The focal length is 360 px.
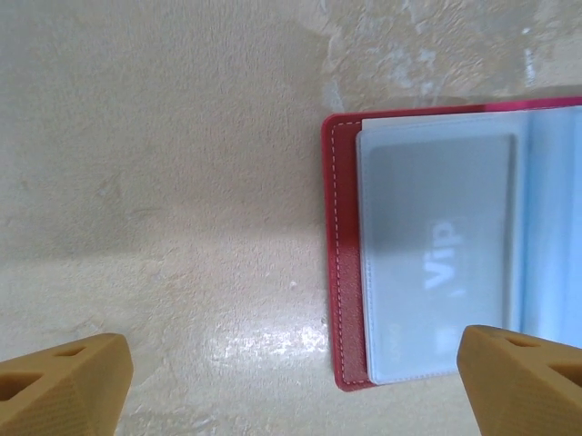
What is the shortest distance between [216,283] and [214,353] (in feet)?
0.095

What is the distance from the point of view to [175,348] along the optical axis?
0.446 ft

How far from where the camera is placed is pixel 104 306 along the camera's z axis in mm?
131

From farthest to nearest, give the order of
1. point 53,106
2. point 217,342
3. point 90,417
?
point 217,342, point 53,106, point 90,417

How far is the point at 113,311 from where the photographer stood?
0.131m

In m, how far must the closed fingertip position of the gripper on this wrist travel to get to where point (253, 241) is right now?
0.046

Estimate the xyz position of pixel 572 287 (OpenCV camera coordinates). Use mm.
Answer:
(111, 28, 136)

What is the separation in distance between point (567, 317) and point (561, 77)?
92mm

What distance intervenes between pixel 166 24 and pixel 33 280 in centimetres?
10.1

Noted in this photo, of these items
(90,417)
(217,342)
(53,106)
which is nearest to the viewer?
(90,417)

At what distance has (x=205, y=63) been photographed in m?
0.117

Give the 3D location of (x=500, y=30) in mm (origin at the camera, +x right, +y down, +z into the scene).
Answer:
(74, -64, 121)

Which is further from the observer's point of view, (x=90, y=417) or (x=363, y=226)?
(x=363, y=226)

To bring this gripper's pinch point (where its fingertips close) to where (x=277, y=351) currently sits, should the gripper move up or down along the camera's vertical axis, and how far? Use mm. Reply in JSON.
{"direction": "down", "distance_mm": 19}

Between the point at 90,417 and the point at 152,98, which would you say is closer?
the point at 90,417

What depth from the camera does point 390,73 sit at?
0.398 ft

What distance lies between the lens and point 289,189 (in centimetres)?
12.7

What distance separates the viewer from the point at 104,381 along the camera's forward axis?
8.3 centimetres

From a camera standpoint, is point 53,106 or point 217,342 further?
point 217,342

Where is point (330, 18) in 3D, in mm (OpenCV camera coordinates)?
(14, -65, 116)

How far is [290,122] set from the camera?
122 mm

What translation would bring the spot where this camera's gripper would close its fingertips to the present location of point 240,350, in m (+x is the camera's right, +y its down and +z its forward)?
(-0.019, 0.018, 0.044)

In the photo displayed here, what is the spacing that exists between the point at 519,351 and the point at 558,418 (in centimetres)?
1.4

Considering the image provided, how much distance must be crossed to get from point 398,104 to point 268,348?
103 millimetres

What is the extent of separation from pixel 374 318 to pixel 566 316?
7.7 cm

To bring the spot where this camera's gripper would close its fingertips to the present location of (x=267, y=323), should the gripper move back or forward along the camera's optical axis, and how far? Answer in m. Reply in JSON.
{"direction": "forward", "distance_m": 0.043}

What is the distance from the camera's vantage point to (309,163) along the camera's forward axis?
12.5cm
